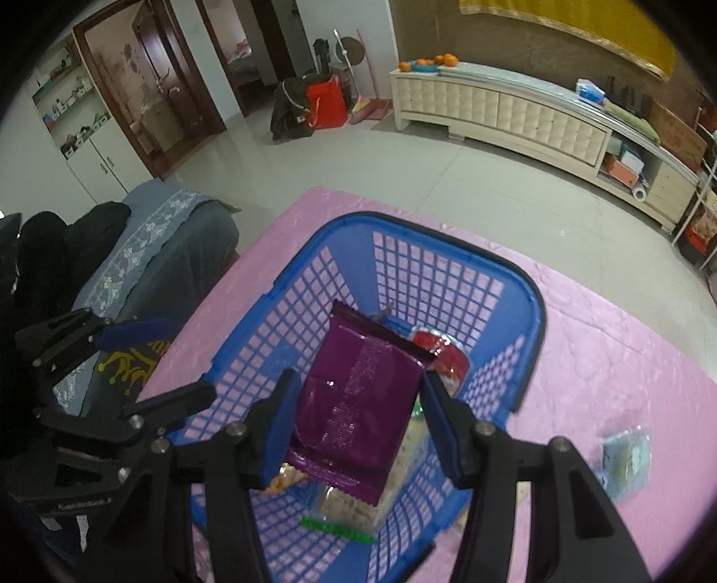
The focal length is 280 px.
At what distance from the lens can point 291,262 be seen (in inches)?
7.72

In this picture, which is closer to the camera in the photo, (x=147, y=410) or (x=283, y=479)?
(x=147, y=410)

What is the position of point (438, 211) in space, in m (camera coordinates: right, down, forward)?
(0.290, -0.349, 0.947)

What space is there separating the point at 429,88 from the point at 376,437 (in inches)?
57.21

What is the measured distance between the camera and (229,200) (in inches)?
49.72

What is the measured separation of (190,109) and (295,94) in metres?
1.54

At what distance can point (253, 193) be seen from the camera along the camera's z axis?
4.061 feet

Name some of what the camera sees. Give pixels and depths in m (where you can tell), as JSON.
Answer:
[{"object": "teal packet", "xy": [628, 457]}, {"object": "purple snack packet", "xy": [358, 403], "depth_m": 0.106}]

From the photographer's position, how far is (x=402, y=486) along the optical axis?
180mm

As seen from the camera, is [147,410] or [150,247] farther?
[150,247]

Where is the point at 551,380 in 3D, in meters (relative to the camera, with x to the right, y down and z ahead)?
(0.199, 0.078, 0.225)

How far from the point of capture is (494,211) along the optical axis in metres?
0.90

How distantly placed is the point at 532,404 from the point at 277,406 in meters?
0.25

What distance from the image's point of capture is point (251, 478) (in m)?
0.06

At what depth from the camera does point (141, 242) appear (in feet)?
1.65

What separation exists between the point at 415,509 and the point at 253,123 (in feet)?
8.50

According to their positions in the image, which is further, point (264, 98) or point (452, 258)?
point (264, 98)

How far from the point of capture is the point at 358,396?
107 mm
